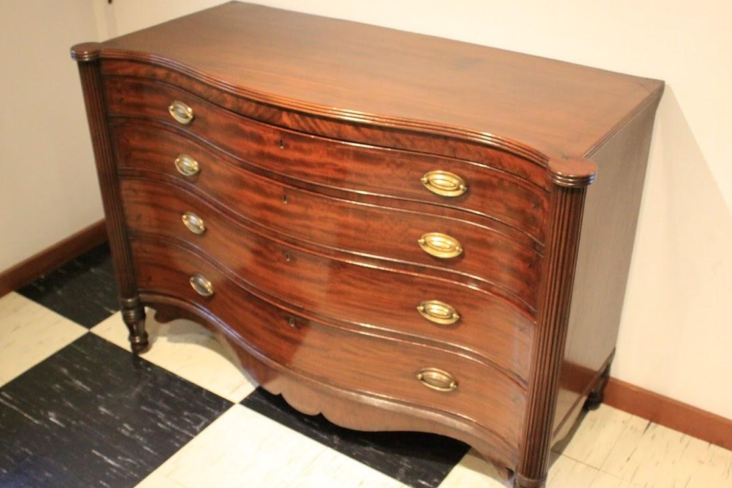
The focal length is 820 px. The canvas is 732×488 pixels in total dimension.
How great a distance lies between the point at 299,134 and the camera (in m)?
1.58

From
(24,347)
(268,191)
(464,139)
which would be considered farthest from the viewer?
(24,347)

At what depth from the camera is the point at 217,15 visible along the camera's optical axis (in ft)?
6.81

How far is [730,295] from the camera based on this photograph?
1.77 metres

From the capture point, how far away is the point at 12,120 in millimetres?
2393

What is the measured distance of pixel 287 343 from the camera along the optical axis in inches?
72.5

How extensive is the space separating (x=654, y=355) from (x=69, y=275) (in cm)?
173

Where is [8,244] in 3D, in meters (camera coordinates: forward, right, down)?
(2.47, -1.06, 0.00)

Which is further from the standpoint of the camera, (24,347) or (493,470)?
(24,347)

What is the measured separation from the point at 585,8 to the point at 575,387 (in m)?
0.79

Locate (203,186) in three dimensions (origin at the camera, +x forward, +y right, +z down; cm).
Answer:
(185, -36, -13)

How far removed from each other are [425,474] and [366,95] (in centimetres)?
85

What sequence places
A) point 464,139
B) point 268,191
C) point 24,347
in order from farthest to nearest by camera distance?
point 24,347 → point 268,191 → point 464,139

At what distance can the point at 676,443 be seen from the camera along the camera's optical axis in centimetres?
192

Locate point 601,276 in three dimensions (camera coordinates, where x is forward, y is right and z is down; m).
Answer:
(1.66, 0.48, 0.07)

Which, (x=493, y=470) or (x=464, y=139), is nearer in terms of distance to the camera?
(x=464, y=139)

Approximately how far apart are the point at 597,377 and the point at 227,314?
2.92ft

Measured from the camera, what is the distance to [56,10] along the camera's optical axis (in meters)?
2.44

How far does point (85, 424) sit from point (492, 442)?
0.99 m

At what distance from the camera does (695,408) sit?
1.92 meters

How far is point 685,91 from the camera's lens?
166 cm

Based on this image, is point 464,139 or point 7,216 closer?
point 464,139

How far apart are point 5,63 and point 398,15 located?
3.76ft
